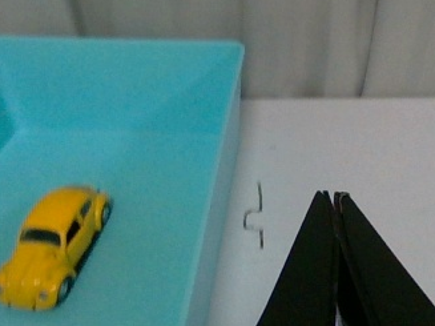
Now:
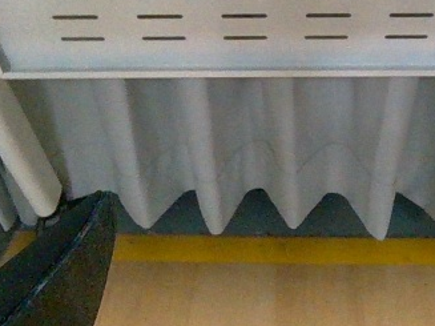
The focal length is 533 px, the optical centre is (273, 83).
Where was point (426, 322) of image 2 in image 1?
out of view
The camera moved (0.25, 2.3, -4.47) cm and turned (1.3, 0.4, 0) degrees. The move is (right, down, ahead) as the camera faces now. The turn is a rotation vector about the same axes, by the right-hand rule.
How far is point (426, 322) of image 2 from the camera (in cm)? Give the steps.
Same point in image 1: out of view, so can't triangulate
Estimated depth ≈ 71.9 cm
